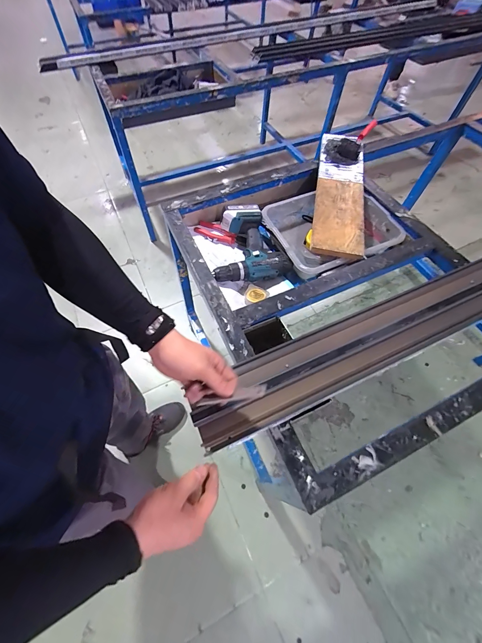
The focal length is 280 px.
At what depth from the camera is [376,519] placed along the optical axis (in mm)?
1218

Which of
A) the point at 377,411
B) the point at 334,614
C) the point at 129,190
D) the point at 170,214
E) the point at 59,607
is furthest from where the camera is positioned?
the point at 129,190

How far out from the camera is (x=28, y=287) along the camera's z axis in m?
0.246

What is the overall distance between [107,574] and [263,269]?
633 mm

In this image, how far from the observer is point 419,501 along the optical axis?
1.265 metres

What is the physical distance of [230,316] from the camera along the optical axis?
2.086 feet

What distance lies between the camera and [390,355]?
58.5 centimetres

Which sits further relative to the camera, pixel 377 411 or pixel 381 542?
pixel 377 411

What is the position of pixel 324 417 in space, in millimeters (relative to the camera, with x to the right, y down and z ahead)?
(369, 417, 1375)

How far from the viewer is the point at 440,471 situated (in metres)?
1.336

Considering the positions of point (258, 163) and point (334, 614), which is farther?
point (258, 163)

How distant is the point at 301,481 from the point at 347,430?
0.938 metres

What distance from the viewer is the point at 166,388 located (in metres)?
1.382

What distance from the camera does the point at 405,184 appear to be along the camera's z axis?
2257 millimetres

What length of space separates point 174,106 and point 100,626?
204.1 cm

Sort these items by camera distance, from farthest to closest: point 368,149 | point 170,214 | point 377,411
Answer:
point 377,411 → point 368,149 → point 170,214

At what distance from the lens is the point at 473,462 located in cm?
135.8

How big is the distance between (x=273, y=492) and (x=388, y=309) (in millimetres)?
923

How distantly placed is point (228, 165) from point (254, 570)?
7.865 ft

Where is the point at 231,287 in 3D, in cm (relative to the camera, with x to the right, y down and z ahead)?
(-3.1, -10.1, 76.1)

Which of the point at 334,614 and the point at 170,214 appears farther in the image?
the point at 334,614

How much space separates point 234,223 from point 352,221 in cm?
33.6

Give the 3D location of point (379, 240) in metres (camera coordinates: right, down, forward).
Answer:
(0.418, -0.260, 0.865)
